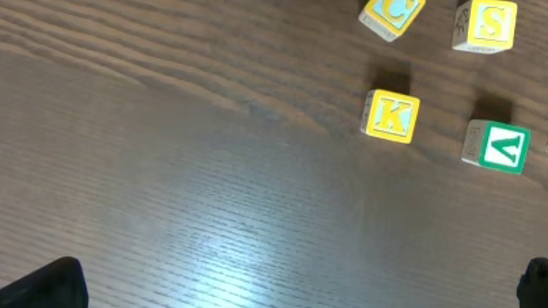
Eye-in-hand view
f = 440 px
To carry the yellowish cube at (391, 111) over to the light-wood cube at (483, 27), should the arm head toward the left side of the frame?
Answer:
no
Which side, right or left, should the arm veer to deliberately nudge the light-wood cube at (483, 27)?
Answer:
right
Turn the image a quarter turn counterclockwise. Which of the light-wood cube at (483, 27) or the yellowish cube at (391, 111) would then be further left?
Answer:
the light-wood cube
